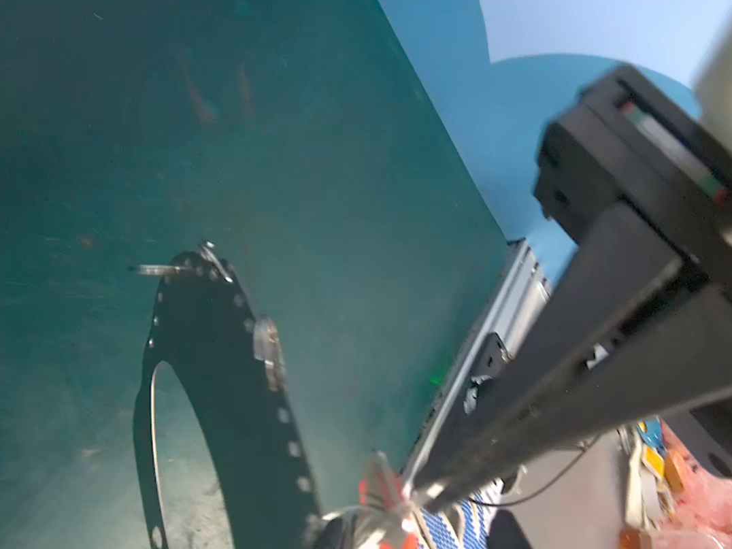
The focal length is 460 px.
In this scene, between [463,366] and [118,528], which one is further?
[463,366]

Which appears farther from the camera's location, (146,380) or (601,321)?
(146,380)

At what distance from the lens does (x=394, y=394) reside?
43.8cm

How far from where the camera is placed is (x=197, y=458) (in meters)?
0.306

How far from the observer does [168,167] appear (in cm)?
34.2

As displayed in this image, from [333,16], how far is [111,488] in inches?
18.26

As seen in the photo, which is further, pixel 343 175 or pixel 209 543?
pixel 343 175

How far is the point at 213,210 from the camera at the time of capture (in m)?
0.357

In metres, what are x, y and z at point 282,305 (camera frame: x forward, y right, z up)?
(0.377, -0.064, -0.024)

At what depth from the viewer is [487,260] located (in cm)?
62.2

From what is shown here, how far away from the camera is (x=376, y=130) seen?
1.705ft

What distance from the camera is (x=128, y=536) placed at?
27.2 cm

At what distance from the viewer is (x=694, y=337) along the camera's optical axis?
9.2 centimetres

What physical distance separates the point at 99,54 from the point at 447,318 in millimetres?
386

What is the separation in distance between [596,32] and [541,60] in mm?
71

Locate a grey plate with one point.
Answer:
(256,435)

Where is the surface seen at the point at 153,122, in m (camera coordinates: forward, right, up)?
(0.343, -0.147, 0.100)

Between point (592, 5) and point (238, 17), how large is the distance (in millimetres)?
404
